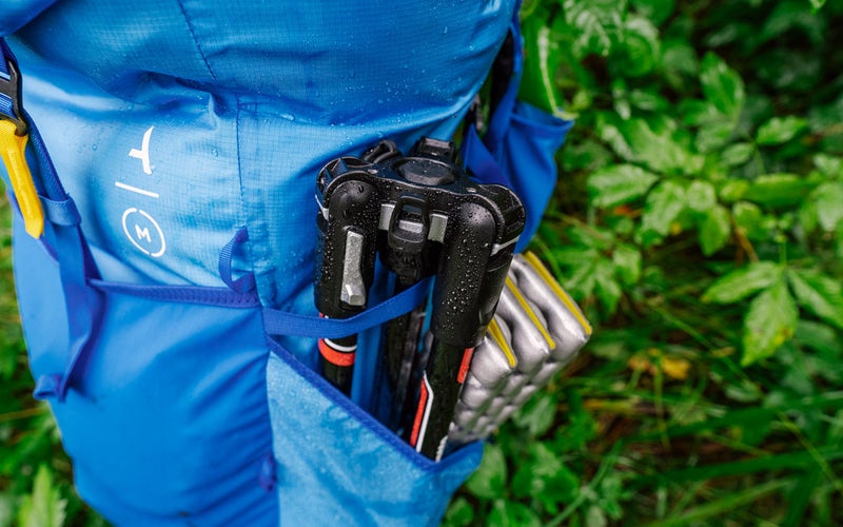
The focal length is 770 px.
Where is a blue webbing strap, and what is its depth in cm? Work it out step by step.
Location: (346, 325)
Opposite edges: (268, 331), (426, 295)
Apparent size = sqrt((426 - 268)**2 + (331 - 295)**2) = 162 px
Real size ~ 13.3 cm
Distance from the camera = focal length * real size / apparent size = 770 * 13.3 / 162 = 63.2 cm
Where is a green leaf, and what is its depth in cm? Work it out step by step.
Location: (540, 66)
Opposite edges: (535, 17), (545, 110)
Apparent size = sqrt((545 - 535)**2 + (110 - 17)**2) = 94 px
Real size ~ 9.2 cm
Distance from the camera = focal length * real size / apparent size = 770 * 9.2 / 94 = 75.4 cm
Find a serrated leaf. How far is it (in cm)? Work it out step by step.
Location: (743, 282)
Opposite edges: (701, 298), (781, 268)
Apparent size = sqrt((781 - 701)**2 + (298 - 268)**2) = 85 px
Real size ~ 9.5 cm
Distance from the camera = focal length * real size / apparent size = 770 * 9.5 / 85 = 86.1 cm
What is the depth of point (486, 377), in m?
0.671
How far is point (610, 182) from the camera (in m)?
0.847
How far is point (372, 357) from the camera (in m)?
0.732
